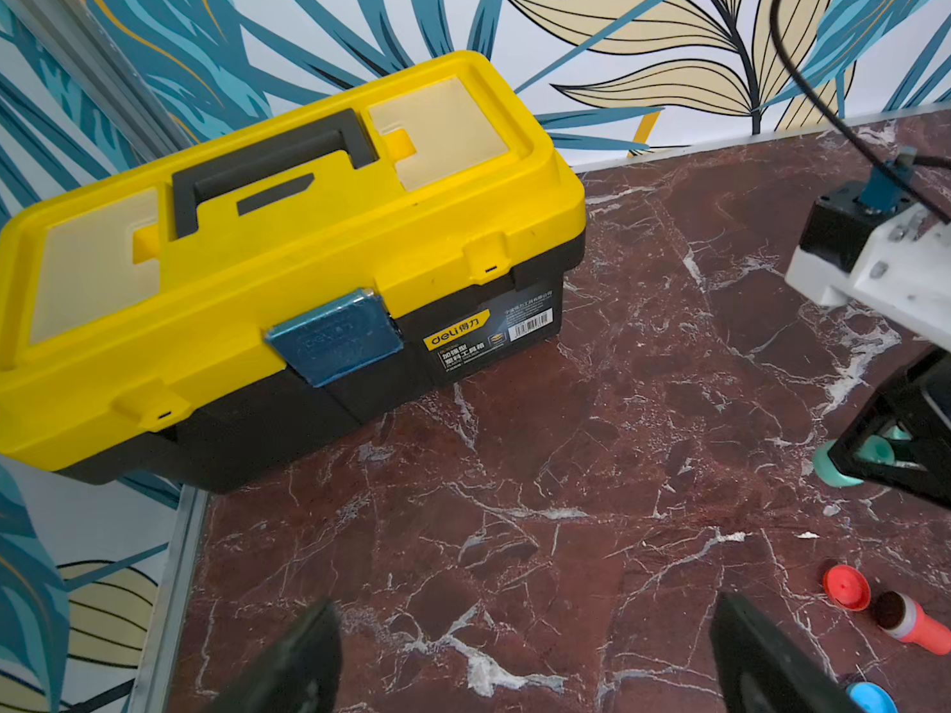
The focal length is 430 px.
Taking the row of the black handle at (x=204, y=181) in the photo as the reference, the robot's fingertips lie below it.
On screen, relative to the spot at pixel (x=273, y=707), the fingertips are higher.
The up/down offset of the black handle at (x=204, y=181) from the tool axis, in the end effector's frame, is 2.5 inches up.
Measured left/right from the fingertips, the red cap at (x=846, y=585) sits 8.7 inches right.
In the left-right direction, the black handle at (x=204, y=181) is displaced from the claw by 8.3 inches left.
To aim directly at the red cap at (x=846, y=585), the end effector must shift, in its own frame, down.
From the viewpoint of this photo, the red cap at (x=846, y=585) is 11.7 inches away.
